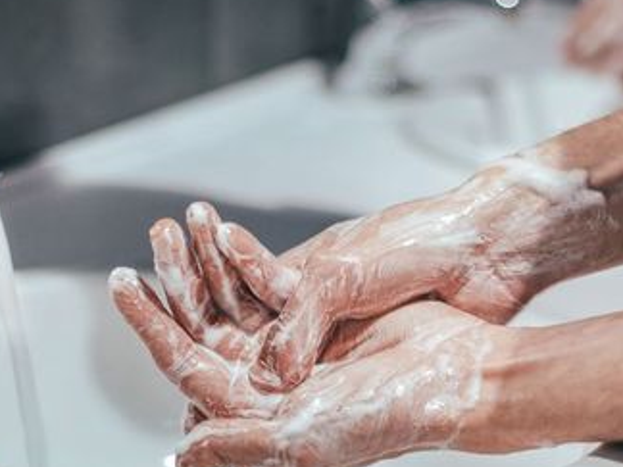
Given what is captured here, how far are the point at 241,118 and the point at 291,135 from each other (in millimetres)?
53

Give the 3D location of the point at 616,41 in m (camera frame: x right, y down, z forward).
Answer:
(0.29, -0.18, 1.53)

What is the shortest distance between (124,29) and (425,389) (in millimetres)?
640

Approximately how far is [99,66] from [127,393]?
13.6 inches

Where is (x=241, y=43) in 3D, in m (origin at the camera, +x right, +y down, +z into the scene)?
(-0.06, -0.17, 1.51)

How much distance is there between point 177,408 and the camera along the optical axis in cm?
108

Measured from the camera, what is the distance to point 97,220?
120cm

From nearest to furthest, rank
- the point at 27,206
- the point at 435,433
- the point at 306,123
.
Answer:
the point at 435,433 → the point at 27,206 → the point at 306,123

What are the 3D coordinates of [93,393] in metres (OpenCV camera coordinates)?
(-0.14, 0.10, 1.07)

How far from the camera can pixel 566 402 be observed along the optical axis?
753 mm

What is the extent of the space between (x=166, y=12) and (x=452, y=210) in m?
0.55

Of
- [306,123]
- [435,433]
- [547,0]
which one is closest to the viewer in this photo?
[435,433]

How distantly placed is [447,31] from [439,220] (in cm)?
95

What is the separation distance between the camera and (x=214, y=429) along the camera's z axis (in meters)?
0.79

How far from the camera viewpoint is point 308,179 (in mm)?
1323

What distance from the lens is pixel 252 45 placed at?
1.53 metres

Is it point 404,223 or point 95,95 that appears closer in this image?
point 404,223

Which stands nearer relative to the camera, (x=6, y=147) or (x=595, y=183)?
(x=595, y=183)

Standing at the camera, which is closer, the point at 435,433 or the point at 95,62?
the point at 435,433

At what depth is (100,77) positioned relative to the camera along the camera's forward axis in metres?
1.33

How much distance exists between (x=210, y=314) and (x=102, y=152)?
446 millimetres

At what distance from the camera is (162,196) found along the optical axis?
4.13 ft

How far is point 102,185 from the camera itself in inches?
49.9
